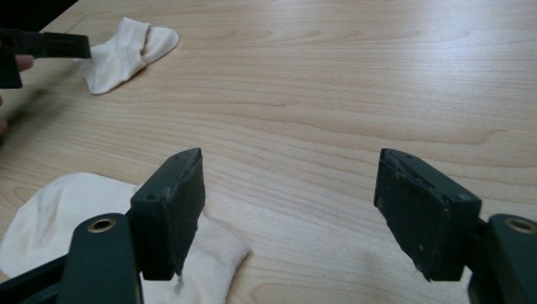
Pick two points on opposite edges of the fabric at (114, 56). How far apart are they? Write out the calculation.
True size ≈ 9.9 cm
Endpoints: (85, 77), (159, 26)
Size in pixels = √((159 − 85)² + (77 − 26)²) = 90 px
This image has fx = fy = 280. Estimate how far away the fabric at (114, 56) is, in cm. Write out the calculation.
Distance = focal length × true size / size in pixels = 280 × 9.9 / 90 = 30.8 cm
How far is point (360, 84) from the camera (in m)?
0.207
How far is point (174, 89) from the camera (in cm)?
26.2
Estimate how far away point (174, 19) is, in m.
0.347
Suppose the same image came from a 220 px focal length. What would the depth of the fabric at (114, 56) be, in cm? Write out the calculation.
Distance = focal length × true size / size in pixels = 220 × 9.9 / 90 = 24.2 cm
